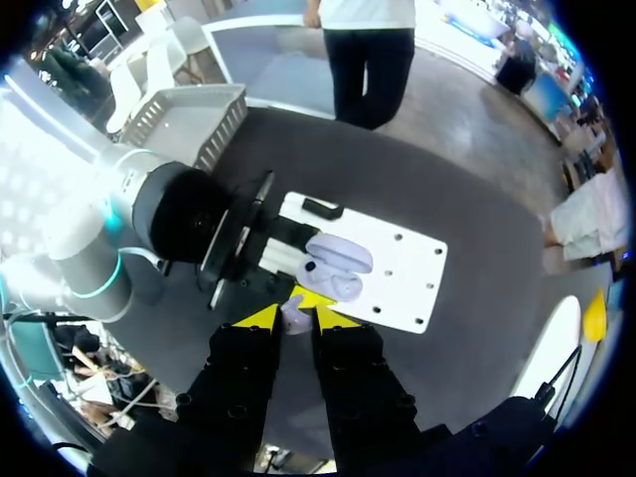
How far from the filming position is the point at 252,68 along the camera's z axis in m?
1.305

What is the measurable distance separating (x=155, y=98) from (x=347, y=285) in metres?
0.678

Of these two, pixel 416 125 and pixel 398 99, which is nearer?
pixel 398 99

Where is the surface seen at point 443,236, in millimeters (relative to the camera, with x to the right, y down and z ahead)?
(242, 7, 313)

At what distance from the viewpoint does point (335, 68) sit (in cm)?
65.7

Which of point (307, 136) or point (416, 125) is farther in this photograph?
point (416, 125)

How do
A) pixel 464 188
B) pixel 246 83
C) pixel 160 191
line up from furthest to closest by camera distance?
pixel 246 83 → pixel 464 188 → pixel 160 191

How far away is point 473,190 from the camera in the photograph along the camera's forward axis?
12.74 inches

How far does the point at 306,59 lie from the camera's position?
1402 millimetres

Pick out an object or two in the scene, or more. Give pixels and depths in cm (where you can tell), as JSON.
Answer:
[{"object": "earbud", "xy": [295, 314]}, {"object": "open case", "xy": [336, 269], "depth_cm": 14.4}]

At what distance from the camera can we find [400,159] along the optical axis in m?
0.353

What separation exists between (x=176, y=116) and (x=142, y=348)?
0.602m

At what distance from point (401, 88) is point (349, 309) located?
0.781 metres

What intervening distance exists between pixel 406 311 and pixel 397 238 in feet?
0.395

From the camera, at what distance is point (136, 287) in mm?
343

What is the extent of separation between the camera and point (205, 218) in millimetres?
145

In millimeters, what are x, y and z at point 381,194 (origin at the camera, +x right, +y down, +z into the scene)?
(129, -65, 341)

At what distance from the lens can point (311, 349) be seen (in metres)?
0.298
